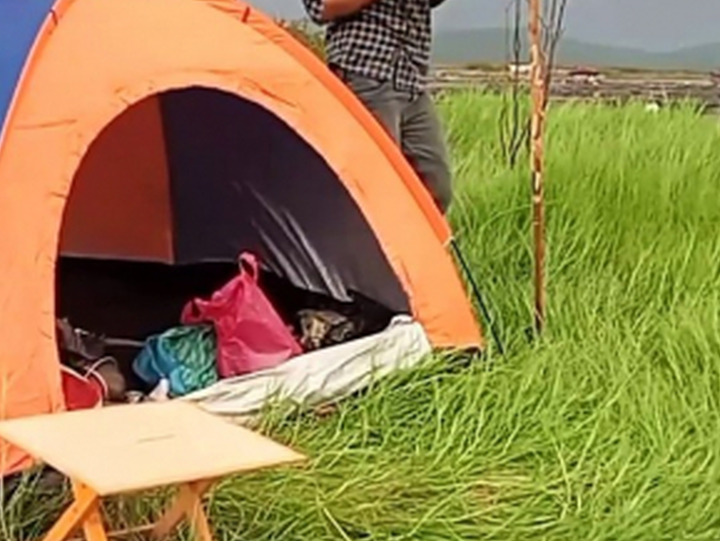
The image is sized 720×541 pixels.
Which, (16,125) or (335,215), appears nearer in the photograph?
(16,125)

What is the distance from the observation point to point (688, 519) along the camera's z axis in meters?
2.25

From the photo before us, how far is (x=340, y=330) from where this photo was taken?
3.11 meters

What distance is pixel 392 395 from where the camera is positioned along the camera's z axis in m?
2.81

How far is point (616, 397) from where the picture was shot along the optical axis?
2729mm

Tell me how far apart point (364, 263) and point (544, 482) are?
91 centimetres

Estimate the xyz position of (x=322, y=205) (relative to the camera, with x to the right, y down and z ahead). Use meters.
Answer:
(-0.08, -0.14, 3.31)

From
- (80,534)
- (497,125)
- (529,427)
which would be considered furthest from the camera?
(497,125)

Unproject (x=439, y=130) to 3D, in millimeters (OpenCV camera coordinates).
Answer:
(177, -312, 3364)

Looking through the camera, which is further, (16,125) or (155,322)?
(155,322)

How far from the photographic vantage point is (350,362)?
9.33ft

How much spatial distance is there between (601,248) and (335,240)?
2.28 feet

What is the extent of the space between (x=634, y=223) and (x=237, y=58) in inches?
49.4

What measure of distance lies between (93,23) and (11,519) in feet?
3.17

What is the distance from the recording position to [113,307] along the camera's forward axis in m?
3.38

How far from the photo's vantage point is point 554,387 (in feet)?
9.22

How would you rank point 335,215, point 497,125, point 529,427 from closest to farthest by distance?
point 529,427
point 335,215
point 497,125

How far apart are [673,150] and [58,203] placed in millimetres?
2147

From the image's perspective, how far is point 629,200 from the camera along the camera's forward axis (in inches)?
148

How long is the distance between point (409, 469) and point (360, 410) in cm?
27

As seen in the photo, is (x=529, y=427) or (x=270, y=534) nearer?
(x=270, y=534)

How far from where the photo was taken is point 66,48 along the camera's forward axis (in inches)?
105

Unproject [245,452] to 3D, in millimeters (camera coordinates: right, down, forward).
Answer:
(-167, 265, 2171)
